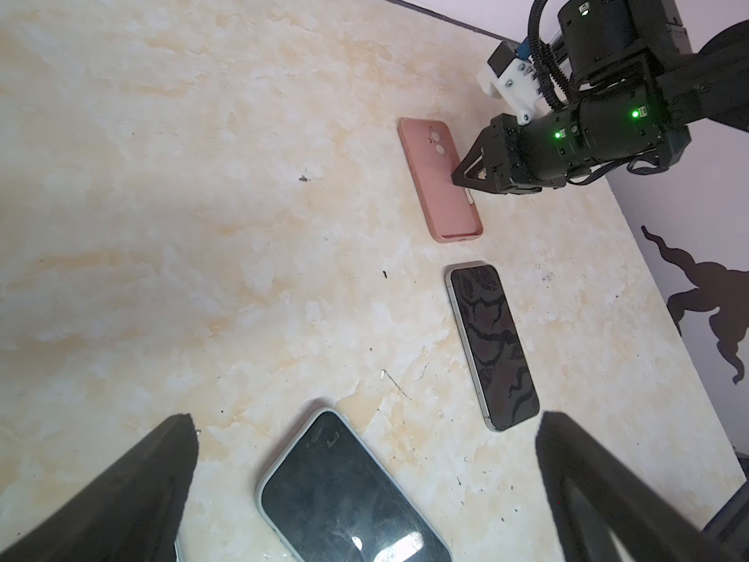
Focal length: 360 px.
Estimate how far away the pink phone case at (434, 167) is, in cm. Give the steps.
Actual span ≈ 15.2 cm
Edge pixels: (419, 119), (459, 240)
Apparent span = sqrt((459 - 419)^2 + (240 - 119)^2) = 127 px
Distance = focal length * actual span / apparent span = 360 * 15.2 / 127 = 43.1 cm
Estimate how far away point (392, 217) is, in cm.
37.8
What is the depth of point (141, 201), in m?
0.270
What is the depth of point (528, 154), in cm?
34.7
